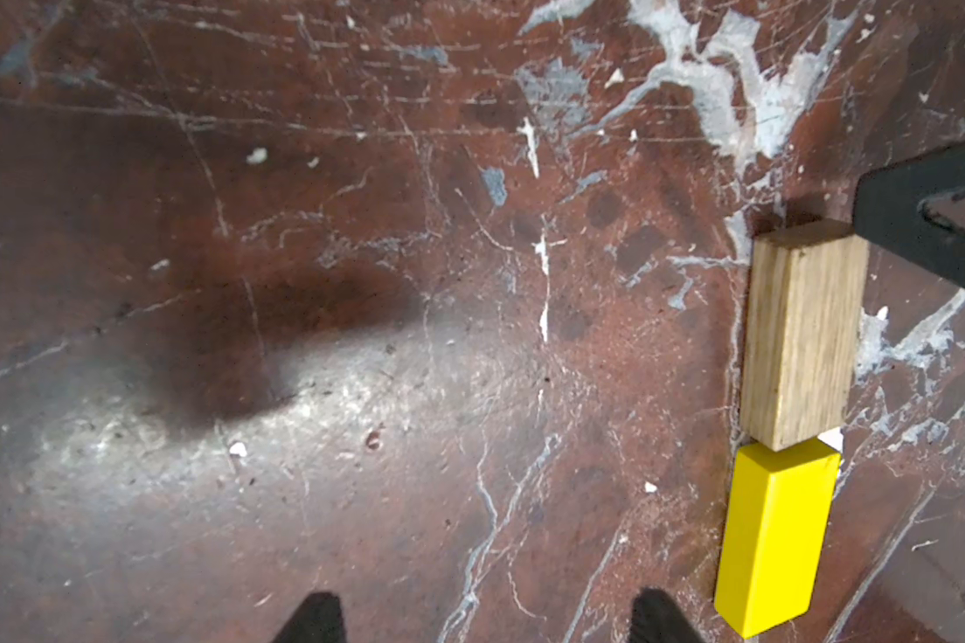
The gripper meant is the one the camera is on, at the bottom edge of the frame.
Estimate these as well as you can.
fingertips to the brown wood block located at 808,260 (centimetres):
8.6 to the right, 2.4 up, 8.1 forward
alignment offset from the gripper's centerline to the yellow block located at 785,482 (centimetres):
9.1 to the right, 4.3 down
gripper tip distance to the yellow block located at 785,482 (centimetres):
12.5
